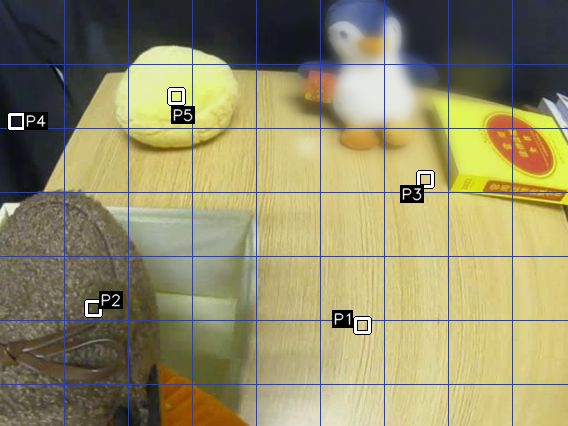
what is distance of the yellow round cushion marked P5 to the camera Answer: 17 inches.
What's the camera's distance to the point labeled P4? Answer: 29 inches.
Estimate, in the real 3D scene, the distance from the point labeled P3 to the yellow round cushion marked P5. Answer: 14 inches.
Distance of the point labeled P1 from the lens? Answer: 15 inches.
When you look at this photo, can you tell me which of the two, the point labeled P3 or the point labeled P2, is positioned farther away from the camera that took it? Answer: The point labeled P3.
